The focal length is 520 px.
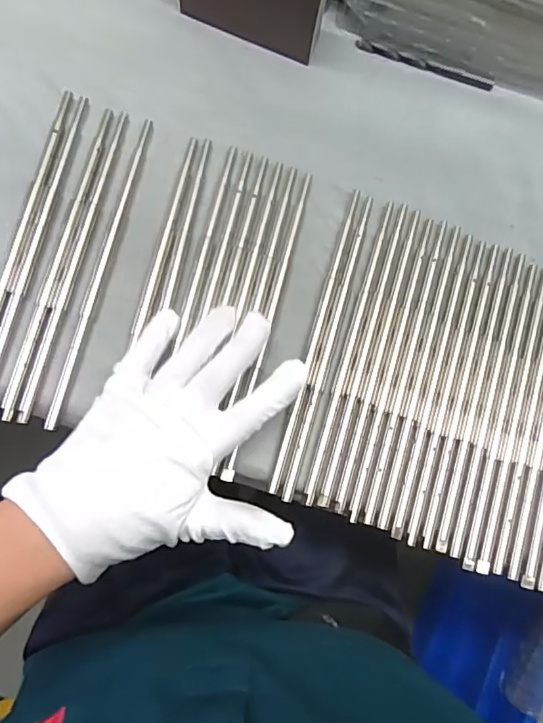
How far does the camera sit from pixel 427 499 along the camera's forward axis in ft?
1.065

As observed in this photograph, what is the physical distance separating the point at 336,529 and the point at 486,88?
1.201 ft

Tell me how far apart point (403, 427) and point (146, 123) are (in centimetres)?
26.7

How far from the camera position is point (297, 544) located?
1.418 feet

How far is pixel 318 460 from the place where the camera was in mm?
327

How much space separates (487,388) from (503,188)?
5.95 inches

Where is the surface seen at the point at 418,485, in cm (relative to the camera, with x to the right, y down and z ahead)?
(9.4, 8.0, 32.6)

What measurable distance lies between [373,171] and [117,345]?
21.3 cm

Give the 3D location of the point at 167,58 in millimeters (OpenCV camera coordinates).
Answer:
(-71, -209, 385)

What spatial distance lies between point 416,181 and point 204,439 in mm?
237

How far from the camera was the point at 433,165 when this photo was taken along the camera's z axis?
38.3cm

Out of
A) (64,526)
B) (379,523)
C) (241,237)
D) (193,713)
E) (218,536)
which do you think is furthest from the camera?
(241,237)

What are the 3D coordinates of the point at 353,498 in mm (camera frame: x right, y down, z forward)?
(52, 87, 322)

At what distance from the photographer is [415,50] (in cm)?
40.0

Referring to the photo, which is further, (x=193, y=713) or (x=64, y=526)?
(x=64, y=526)

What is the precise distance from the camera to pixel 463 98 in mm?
399

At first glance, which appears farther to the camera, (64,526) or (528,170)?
(528,170)

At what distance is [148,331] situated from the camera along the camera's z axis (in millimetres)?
325

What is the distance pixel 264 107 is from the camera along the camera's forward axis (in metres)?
0.382

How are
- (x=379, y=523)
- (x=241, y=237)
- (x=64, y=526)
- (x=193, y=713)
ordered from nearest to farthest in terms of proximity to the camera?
(x=193, y=713), (x=64, y=526), (x=379, y=523), (x=241, y=237)

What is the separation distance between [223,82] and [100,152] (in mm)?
100

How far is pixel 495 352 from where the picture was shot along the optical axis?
350mm

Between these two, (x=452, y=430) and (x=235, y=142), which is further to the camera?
(x=235, y=142)
